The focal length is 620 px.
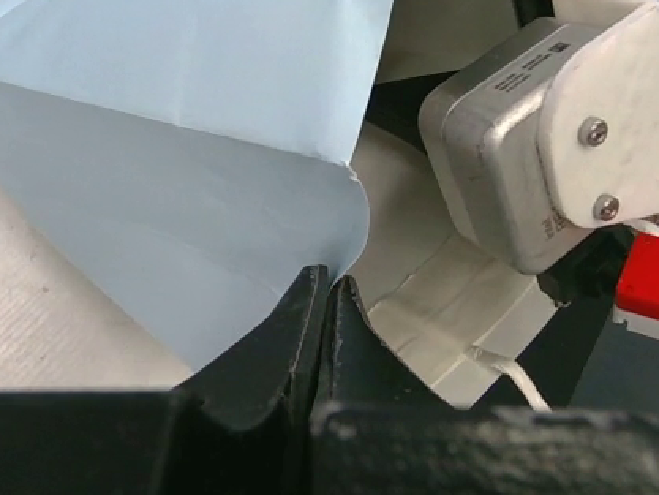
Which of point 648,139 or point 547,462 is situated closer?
point 547,462

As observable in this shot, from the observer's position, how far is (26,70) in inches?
7.99

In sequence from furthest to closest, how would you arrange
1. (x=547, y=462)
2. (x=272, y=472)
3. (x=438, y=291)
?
(x=438, y=291)
(x=272, y=472)
(x=547, y=462)

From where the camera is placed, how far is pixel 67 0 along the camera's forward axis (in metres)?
0.199

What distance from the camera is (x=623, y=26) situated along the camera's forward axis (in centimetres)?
11.6

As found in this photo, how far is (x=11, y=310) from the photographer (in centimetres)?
33.4

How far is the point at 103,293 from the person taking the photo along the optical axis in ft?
1.158

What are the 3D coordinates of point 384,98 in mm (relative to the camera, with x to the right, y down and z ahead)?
(25, -67, 275)

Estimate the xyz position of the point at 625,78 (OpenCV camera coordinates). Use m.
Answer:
(0.058, -0.033, 0.118)

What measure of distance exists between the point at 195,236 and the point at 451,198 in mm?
78

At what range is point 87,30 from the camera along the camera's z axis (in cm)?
18.8

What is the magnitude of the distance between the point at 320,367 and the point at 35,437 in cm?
6.0

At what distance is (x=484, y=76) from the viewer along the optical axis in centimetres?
13.2

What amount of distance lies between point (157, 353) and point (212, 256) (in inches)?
7.67

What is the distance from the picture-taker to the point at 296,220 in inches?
5.79

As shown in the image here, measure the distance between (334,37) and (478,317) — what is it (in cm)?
11.8

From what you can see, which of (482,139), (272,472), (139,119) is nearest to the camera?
(272,472)

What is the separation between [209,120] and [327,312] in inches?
2.47

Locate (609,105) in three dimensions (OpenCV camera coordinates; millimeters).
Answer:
(55, -28, 119)

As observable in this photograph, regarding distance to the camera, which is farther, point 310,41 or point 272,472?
point 310,41

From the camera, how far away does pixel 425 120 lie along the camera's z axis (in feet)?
0.450

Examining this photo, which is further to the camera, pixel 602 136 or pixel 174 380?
pixel 174 380

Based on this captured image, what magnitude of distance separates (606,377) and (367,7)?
43.8cm
